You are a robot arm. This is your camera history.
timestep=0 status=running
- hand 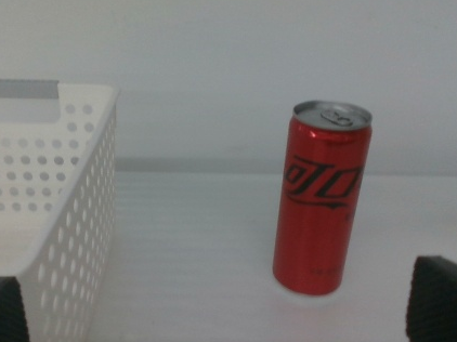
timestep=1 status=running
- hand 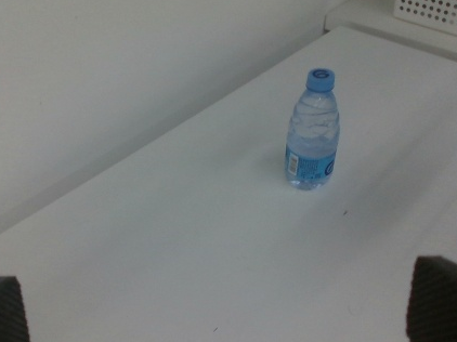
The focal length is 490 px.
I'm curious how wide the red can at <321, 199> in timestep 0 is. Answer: Looks like 5 cm.
